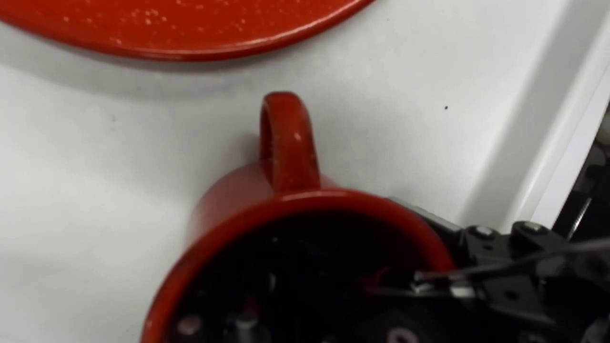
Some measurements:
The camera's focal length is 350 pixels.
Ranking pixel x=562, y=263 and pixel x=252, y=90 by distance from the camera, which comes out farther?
pixel x=252, y=90
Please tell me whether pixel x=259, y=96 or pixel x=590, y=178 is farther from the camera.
pixel x=590, y=178
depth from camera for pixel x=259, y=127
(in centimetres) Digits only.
16.1
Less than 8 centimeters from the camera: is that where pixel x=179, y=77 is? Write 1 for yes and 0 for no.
0
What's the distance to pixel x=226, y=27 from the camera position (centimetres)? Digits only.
13.7
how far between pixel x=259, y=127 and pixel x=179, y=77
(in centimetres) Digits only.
4.0
